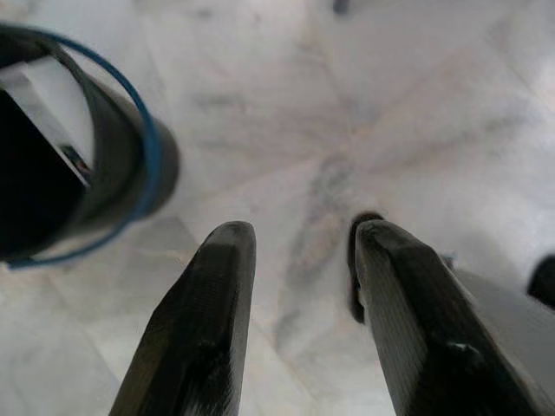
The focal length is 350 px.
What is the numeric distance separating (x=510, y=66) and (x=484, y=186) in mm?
206

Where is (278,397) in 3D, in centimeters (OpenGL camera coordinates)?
(-0.4, -36.1, -67.4)

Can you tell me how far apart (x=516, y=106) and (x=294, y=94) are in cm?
37.6

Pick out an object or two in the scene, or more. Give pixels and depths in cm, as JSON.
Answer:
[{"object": "black bin", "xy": [83, 165], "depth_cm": 59.7}]

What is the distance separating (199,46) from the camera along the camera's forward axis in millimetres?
677

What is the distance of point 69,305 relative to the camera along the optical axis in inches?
30.40

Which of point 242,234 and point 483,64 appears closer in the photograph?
point 242,234

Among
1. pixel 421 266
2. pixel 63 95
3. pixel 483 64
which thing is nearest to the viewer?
pixel 421 266

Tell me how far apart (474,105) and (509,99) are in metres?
0.055

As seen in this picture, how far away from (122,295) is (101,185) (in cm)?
38.7

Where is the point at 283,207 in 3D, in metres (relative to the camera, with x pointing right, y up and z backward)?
(0.005, 0.001, -0.657)

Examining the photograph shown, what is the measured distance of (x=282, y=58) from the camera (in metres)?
0.651

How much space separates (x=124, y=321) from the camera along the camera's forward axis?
0.745m

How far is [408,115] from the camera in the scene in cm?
61.6

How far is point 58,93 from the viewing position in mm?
498

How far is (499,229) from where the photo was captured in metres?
0.599

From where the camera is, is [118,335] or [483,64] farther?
[118,335]

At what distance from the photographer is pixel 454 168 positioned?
0.607 m
